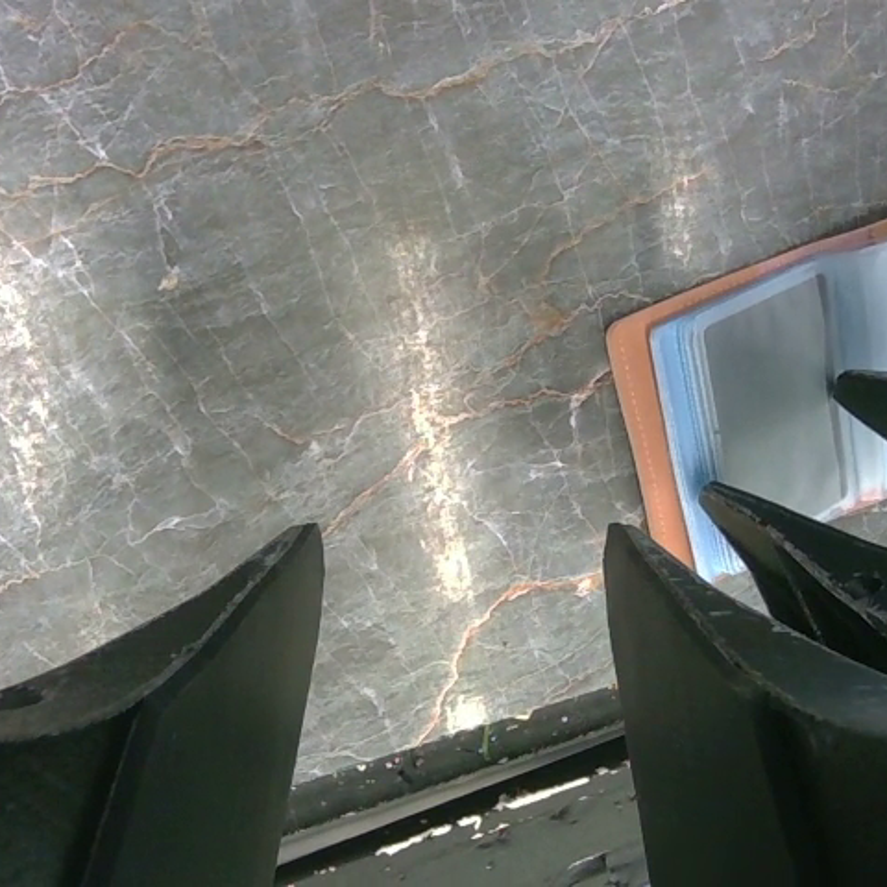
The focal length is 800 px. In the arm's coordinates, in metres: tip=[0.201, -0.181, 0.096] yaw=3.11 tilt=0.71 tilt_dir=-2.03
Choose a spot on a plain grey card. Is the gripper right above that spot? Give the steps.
Plain grey card: at (767, 342)
Where the gripper would land: (359, 440)
Error right in the picture ~ 0.132 m
Error up in the picture ~ 0.024 m
Picture right, in the arm's axes = (cos(yaw), sin(yaw)) = (cos(3.11), sin(3.11)) = (-1.000, 0.032)
Picture up, in the arm's axes = (-sin(yaw), cos(yaw)) = (-0.032, -1.000)
Move = error right * picture right + error up * picture up = 0.132 * (-1.000, 0.032) + 0.024 * (-0.032, -1.000) = (-0.133, -0.020) m
New position = tip + move = (0.201, -0.181) + (-0.133, -0.020) = (0.068, -0.201) m
Length of the move = sqrt((-0.133)**2 + (-0.020)**2) = 0.134 m
Lined up (within 0.02 m)? 0.134 >= 0.02, so no
